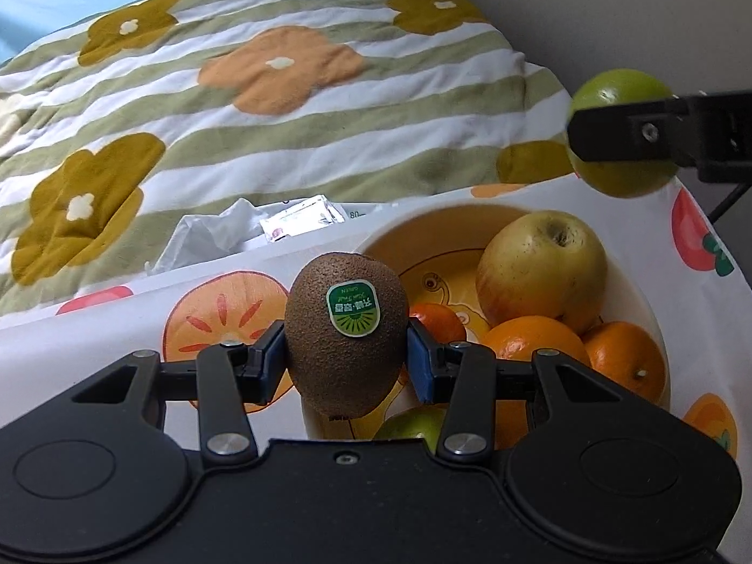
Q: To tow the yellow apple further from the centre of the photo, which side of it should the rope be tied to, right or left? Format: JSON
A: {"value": "right"}
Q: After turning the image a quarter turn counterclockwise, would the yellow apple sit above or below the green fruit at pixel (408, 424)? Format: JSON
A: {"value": "above"}
